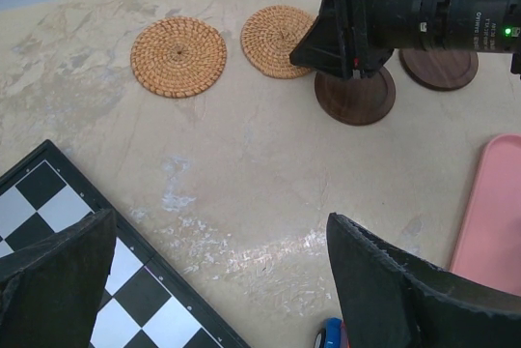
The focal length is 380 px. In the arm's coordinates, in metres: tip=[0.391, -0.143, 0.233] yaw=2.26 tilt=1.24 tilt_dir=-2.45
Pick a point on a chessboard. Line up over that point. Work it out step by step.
Chessboard: at (159, 337)
Where the gripper would land: (229, 276)
Gap right in the picture ≈ -0.057 m
Gap up in the picture ≈ -0.052 m
Picture right, in the arm's axes = (cos(yaw), sin(yaw)) = (cos(2.26), sin(2.26)) = (-0.636, 0.772)
Picture up, in the arm's axes = (-sin(yaw), cos(yaw)) = (-0.772, -0.636)
Move = gap right · picture right + gap up · picture up = -0.057 · (-0.636, 0.772) + (-0.052) · (-0.772, -0.636) = (0.076, -0.011) m
New position = tip + move = (0.391, -0.143) + (0.076, -0.011) = (0.467, -0.154) m
Length of the move = √(0.076² + (-0.011)²) = 0.077 m
Lined up already (within 0.02 m)? 0.077 ≥ 0.02, so no
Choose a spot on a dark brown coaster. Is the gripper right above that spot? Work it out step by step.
Dark brown coaster: at (358, 102)
Where the gripper would land: (229, 276)
Gap right in the picture ≈ 0.138 m
Gap up in the picture ≈ 0.178 m
Picture right, in the arm's axes = (cos(yaw), sin(yaw)) = (cos(2.26), sin(2.26)) = (-0.636, 0.772)
Picture up, in the arm's axes = (-sin(yaw), cos(yaw)) = (-0.772, -0.636)
Move = gap right · picture right + gap up · picture up = 0.138 · (-0.636, 0.772) + 0.178 · (-0.772, -0.636) = (-0.225, -0.007) m
New position = tip + move = (0.391, -0.143) + (-0.225, -0.007) = (0.166, -0.150) m
Length of the move = √((-0.225)² + (-0.007)²) = 0.225 m
Lined up (within 0.02 m)? 0.225 ≥ 0.02, so no
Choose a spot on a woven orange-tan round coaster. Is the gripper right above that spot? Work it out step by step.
Woven orange-tan round coaster: at (178, 55)
Where the gripper would land: (229, 276)
Gap right in the picture ≈ -0.060 m
Gap up in the picture ≈ 0.236 m
Picture right, in the arm's axes = (cos(yaw), sin(yaw)) = (cos(2.26), sin(2.26)) = (-0.636, 0.772)
Picture up, in the arm's axes = (-sin(yaw), cos(yaw)) = (-0.772, -0.636)
Move = gap right · picture right + gap up · picture up = -0.060 · (-0.636, 0.772) + 0.236 · (-0.772, -0.636) = (-0.144, -0.196) m
New position = tip + move = (0.391, -0.143) + (-0.144, -0.196) = (0.247, -0.339) m
Length of the move = √((-0.144)² + (-0.196)²) = 0.243 m
Lined up (within 0.02 m)? 0.243 ≥ 0.02, so no
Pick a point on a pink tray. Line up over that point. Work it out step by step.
Pink tray: at (496, 255)
Where the gripper would land: (229, 276)
Gap right in the picture ≈ 0.256 m
Gap up in the picture ≈ 0.017 m
Picture right, in the arm's axes = (cos(yaw), sin(yaw)) = (cos(2.26), sin(2.26)) = (-0.636, 0.772)
Picture up, in the arm's axes = (-sin(yaw), cos(yaw)) = (-0.772, -0.636)
Move = gap right · picture right + gap up · picture up = 0.256 · (-0.636, 0.772) + 0.017 · (-0.772, -0.636) = (-0.176, 0.187) m
New position = tip + move = (0.391, -0.143) + (-0.176, 0.187) = (0.215, 0.044) m
Length of the move = √((-0.176)² + 0.187²) = 0.257 m
Lined up already (within 0.02 m)? 0.257 ≥ 0.02, so no
